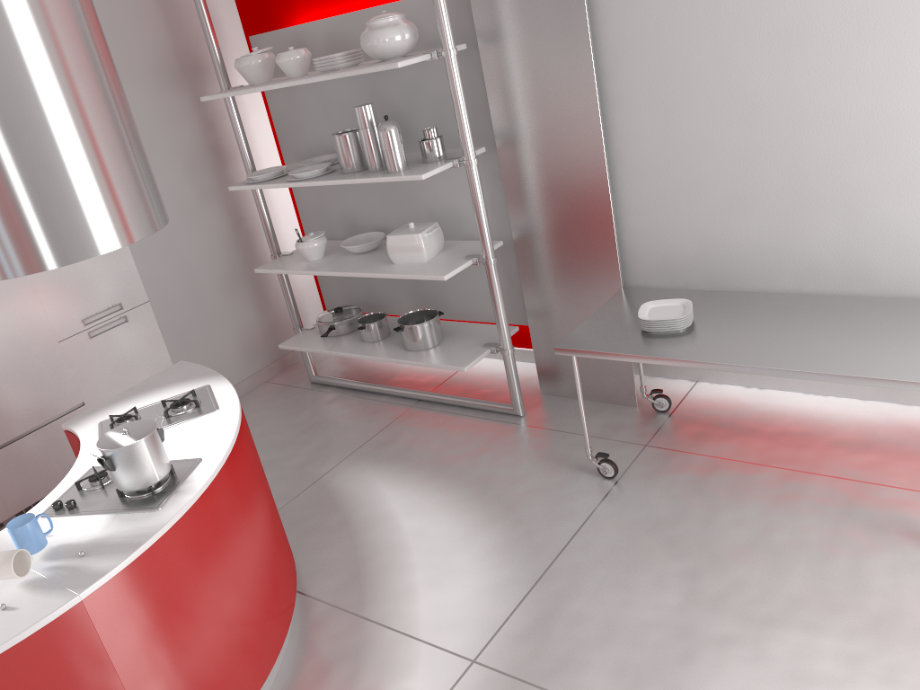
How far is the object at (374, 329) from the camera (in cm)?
478.8
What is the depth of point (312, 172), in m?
4.380
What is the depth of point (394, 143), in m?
3.869
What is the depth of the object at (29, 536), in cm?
237.8
